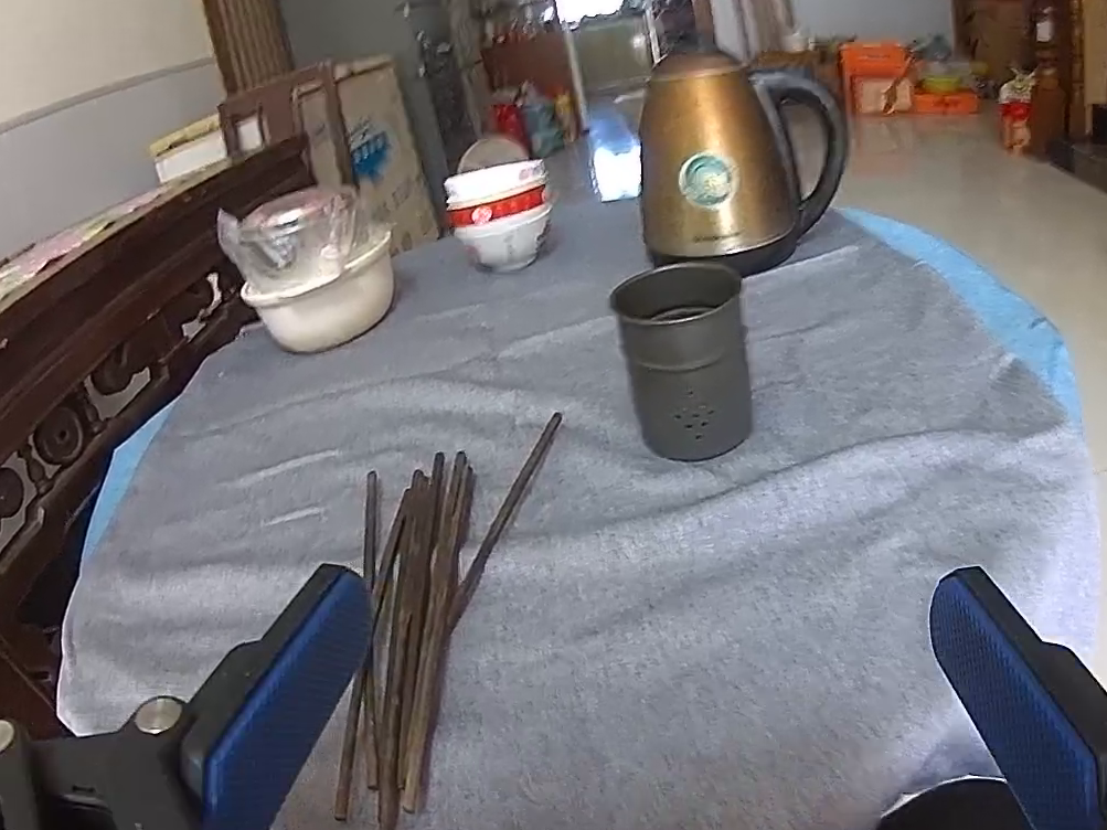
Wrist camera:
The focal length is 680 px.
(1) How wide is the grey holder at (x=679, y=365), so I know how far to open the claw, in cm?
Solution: 7.1cm.
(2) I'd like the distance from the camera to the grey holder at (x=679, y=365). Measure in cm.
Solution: 38.3cm.
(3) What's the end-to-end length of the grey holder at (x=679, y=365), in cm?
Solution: 12.5cm.
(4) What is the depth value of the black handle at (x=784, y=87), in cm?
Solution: 60.1cm.
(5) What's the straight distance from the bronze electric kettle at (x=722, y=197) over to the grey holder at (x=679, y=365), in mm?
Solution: 274mm.
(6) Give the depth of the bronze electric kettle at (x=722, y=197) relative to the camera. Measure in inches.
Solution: 23.8in.
